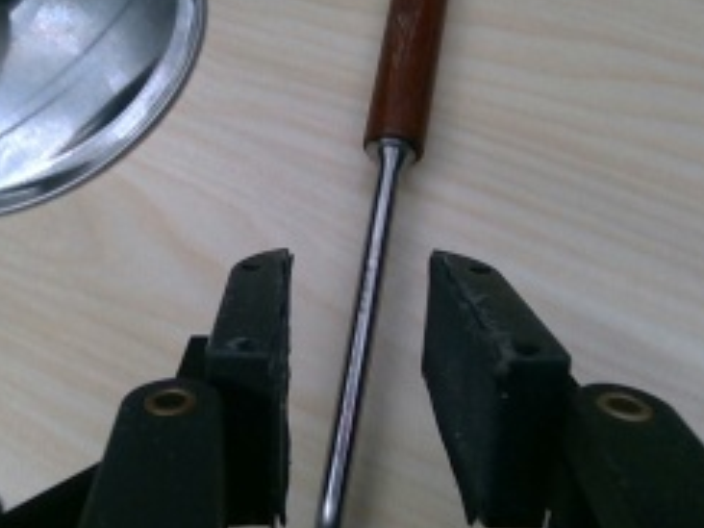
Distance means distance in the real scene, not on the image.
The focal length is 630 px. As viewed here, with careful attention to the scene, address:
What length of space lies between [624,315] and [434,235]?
54mm

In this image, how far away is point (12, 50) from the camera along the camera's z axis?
0.193 m

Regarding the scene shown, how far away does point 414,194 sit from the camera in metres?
0.186

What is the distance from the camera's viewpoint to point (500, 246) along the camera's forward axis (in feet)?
0.591

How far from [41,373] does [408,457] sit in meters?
0.102

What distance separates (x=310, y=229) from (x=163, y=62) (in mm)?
76

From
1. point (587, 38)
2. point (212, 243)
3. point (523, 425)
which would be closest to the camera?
point (523, 425)

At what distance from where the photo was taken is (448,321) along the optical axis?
93mm

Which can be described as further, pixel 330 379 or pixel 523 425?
pixel 330 379

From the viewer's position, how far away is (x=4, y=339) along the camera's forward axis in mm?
170

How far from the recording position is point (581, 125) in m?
0.193

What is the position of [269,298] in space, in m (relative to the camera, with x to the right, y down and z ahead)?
(-0.012, 0.005, 0.087)

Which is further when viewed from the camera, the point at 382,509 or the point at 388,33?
the point at 388,33

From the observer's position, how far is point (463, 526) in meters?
0.155

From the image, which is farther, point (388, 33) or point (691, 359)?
point (388, 33)

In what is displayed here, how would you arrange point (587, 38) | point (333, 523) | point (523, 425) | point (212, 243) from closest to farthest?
1. point (523, 425)
2. point (333, 523)
3. point (212, 243)
4. point (587, 38)

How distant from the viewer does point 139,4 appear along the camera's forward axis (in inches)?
7.97

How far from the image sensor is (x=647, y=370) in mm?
168

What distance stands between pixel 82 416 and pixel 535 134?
6.01 inches

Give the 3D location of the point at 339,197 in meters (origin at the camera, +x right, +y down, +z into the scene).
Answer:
(-0.004, -0.020, 0.185)

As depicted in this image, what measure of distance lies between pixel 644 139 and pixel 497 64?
4.9cm

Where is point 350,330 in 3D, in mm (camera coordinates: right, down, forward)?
(-1, 17, 164)

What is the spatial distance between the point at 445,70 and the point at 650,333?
97mm
